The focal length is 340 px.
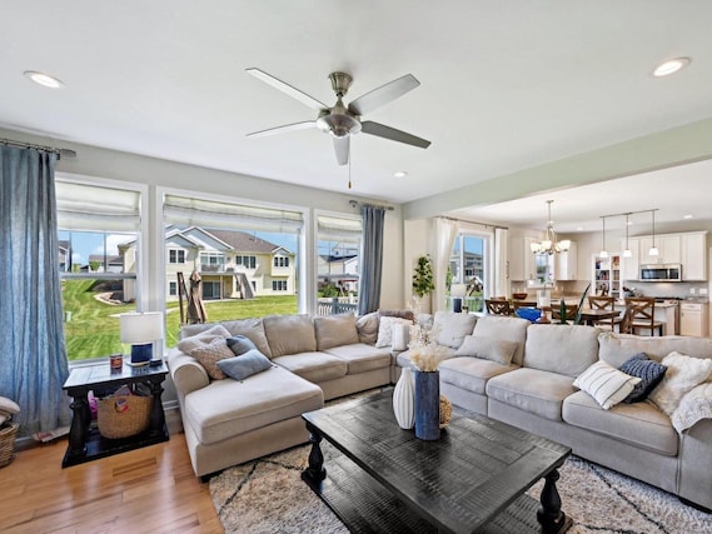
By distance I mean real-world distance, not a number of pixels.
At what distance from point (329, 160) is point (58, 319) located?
285cm

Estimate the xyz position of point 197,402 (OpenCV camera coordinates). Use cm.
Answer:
(-117, 100, 260)

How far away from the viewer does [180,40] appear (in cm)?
182

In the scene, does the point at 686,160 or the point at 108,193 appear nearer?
the point at 686,160

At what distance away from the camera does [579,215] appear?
656cm

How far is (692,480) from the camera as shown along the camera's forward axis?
1.92 metres

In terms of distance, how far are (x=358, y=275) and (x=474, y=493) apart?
13.2 ft

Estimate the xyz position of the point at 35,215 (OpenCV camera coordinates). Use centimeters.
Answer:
(-268, -43, 301)

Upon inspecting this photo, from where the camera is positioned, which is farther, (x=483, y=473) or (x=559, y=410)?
(x=559, y=410)

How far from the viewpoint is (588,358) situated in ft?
9.59

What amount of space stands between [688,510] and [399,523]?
170 centimetres

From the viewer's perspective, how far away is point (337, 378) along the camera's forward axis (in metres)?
3.71

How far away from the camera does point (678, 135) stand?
2.67m

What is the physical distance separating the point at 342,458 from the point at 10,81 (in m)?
3.30

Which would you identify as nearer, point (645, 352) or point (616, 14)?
point (616, 14)

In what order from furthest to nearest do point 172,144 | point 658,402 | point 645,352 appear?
point 172,144 → point 645,352 → point 658,402

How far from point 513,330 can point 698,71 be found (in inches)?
97.2

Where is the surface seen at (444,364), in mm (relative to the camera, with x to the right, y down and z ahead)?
(917, 999, 3481)

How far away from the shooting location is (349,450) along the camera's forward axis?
6.11 ft

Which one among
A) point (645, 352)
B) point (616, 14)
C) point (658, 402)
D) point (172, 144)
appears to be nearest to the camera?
point (616, 14)

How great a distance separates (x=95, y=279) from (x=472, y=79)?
383 centimetres

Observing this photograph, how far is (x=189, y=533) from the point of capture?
1929 mm

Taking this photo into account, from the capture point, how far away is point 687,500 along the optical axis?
1956 mm
